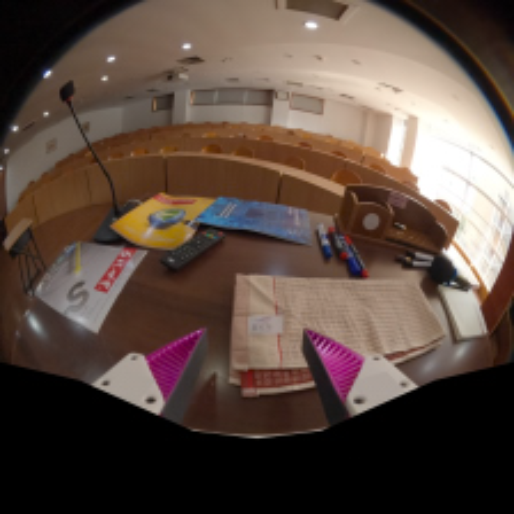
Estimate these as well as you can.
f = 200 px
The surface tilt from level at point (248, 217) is 4 deg.
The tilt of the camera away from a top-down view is 53 deg.
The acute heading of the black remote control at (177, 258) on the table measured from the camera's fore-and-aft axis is 25 deg.
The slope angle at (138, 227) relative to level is 24 deg.
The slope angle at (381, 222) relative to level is 85 deg.
